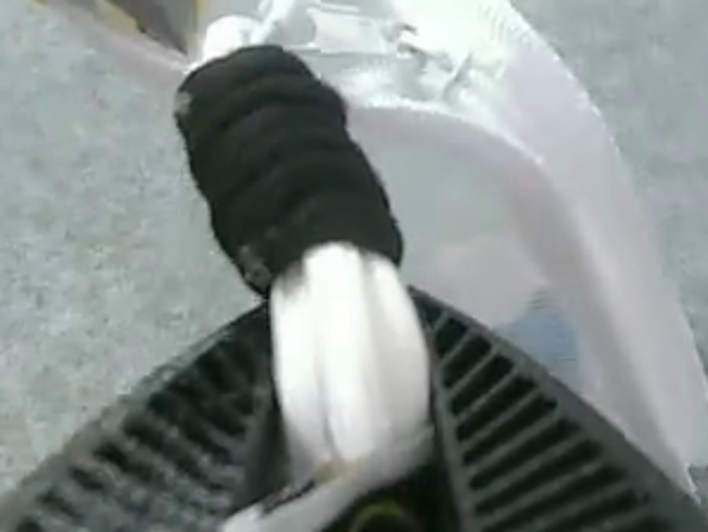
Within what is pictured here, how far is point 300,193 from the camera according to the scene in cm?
12.7

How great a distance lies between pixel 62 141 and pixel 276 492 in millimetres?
350

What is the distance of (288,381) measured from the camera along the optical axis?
0.12 meters

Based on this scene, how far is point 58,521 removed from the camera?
95 mm

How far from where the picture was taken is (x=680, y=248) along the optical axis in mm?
349

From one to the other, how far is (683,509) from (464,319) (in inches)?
1.42

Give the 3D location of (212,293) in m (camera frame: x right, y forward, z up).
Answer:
(-0.048, 0.374, -0.009)

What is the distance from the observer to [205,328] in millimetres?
365

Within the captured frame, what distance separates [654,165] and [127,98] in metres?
0.21

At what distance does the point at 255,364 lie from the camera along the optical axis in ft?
0.39

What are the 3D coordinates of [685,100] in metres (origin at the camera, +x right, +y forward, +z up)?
(0.123, 0.388, 0.061)

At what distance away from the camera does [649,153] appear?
1.233 ft

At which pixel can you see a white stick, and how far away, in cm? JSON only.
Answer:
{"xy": [345, 376], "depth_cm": 11.5}

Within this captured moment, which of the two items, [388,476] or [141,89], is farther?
[141,89]

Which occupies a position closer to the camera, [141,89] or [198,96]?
[198,96]

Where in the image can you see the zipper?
(369, 43)

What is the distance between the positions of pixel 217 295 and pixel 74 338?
4.9 cm

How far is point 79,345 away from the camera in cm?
37.1
